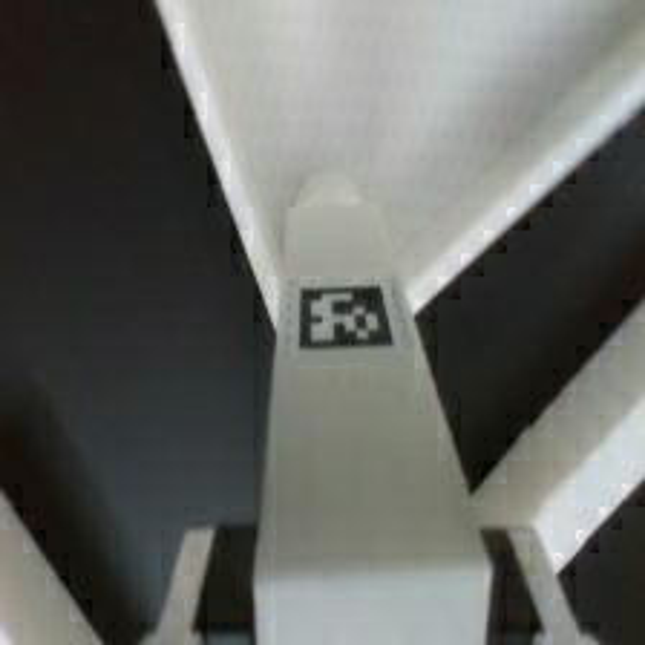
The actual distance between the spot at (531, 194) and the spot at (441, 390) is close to 6cm.
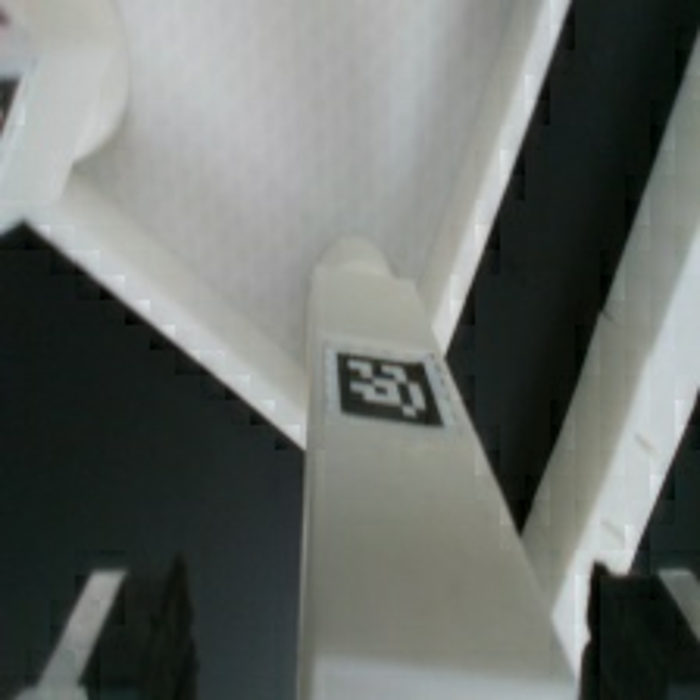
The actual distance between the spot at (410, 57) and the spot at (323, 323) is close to 8cm.
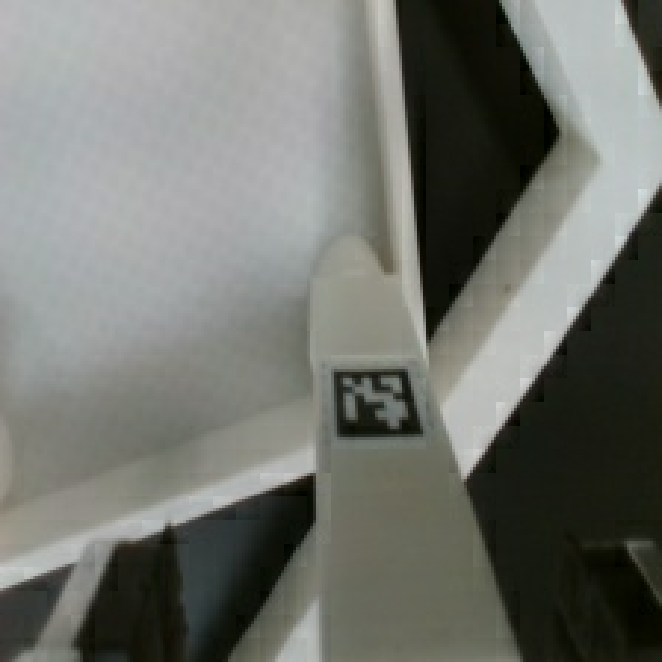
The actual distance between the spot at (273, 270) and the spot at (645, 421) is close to 17cm.
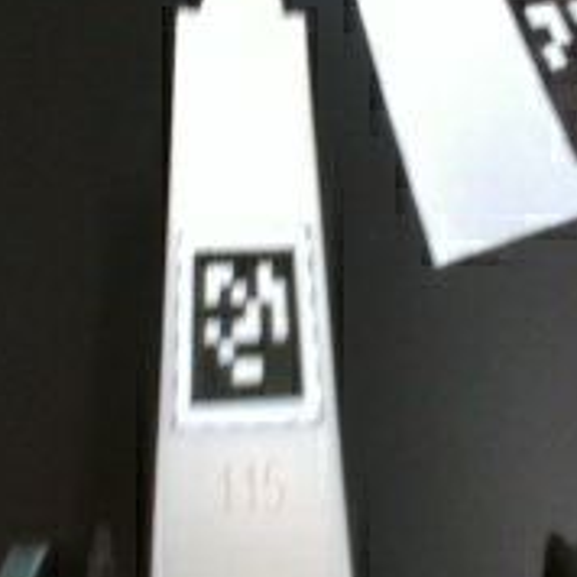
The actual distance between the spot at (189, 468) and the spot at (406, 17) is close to 13cm.
